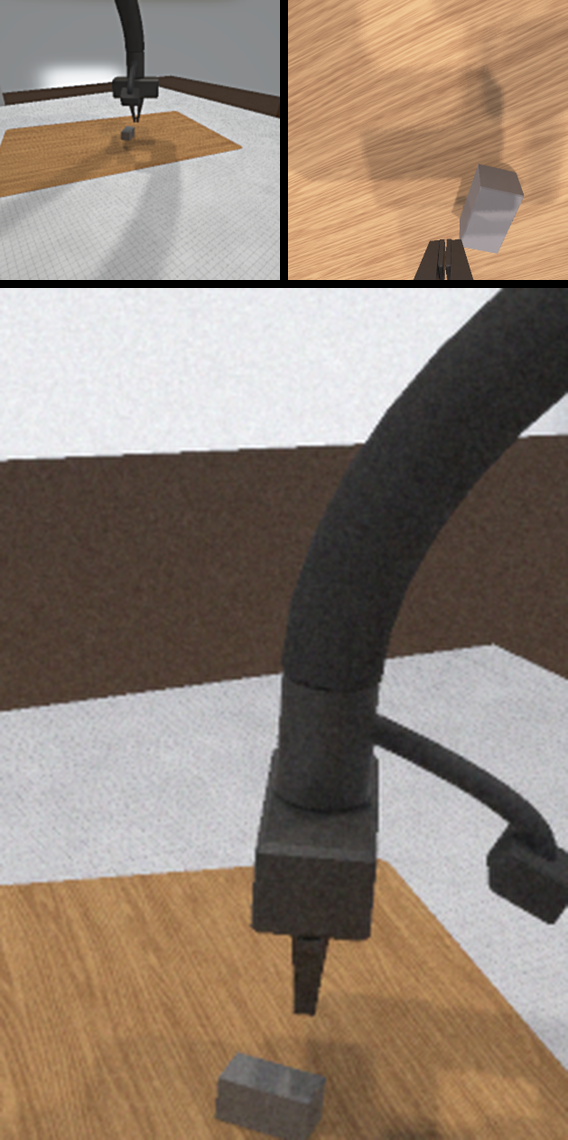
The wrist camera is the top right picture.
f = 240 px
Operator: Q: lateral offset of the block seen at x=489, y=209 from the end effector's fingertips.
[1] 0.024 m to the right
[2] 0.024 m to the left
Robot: 1
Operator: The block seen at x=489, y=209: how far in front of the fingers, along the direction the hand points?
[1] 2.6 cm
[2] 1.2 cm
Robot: 1
